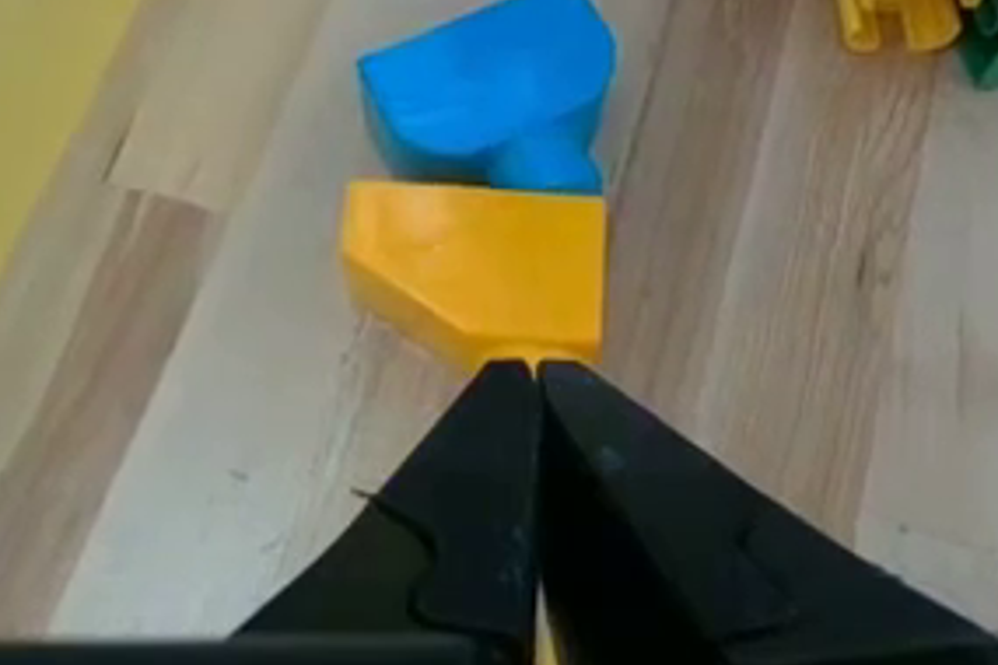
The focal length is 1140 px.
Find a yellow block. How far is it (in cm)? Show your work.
Location: (477, 267)
Endpoints: (349, 270), (604, 284)
Apparent size = √((604 - 349)² + (284 - 270)²) = 255 px
True size ≈ 6.1 cm
Distance from the camera = focal length · true size / apparent size = 1140 · 6.1 / 255 = 27.3 cm
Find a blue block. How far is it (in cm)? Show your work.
Location: (491, 82)
Endpoints: (358, 68), (609, 86)
Apparent size = √((609 - 358)² + (86 - 68)²) = 252 px
True size ≈ 6.4 cm
Distance from the camera = focal length · true size / apparent size = 1140 · 6.4 / 252 = 29.0 cm
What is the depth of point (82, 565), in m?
0.27
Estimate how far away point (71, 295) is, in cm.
29.9
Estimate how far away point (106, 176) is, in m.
0.31
